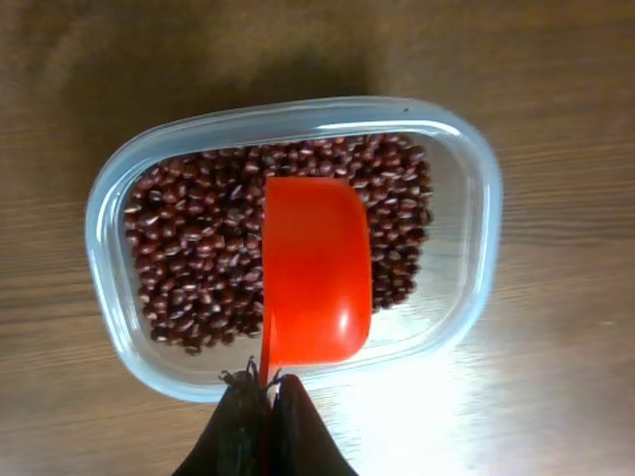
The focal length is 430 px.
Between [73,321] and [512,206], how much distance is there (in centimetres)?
26.7

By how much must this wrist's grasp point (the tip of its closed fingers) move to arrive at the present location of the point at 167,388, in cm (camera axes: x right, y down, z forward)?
(-5.2, 2.8, 7.8)

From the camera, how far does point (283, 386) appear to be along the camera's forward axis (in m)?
0.084

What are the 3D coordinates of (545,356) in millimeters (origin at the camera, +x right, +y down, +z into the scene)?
(162, 85, 325)

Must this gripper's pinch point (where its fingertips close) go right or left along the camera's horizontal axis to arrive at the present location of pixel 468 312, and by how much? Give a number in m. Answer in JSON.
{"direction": "right", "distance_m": 0.076}

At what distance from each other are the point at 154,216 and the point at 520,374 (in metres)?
0.286

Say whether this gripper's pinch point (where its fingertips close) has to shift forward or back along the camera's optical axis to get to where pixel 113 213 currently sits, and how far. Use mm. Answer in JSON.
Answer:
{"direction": "forward", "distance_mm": 53}

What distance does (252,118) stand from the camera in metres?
0.148

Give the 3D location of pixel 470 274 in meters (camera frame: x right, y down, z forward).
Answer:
(0.066, 0.016, 0.195)

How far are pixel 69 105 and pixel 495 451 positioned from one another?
0.381m

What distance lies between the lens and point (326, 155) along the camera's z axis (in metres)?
0.194

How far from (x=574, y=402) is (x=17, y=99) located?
42.1cm

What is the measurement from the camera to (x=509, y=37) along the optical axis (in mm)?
234

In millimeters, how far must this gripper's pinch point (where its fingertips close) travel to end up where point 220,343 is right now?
109

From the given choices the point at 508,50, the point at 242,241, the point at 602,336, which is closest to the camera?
the point at 242,241

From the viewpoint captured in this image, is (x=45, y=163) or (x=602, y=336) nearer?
(x=45, y=163)

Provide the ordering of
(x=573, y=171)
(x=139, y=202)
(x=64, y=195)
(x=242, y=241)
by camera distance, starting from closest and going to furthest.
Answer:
(x=139, y=202)
(x=242, y=241)
(x=64, y=195)
(x=573, y=171)

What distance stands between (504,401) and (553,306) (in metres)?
0.082

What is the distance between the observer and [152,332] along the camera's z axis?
174mm

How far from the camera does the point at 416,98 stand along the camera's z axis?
0.764 ft

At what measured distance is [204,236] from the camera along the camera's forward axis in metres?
0.177

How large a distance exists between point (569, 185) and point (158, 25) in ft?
0.821

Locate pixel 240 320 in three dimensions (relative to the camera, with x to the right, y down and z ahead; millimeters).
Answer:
(-37, 39, 198)

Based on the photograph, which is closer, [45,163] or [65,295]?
[45,163]

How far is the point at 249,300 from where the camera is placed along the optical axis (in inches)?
7.74

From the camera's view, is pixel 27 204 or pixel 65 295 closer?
pixel 27 204

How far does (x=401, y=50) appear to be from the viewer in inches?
8.75
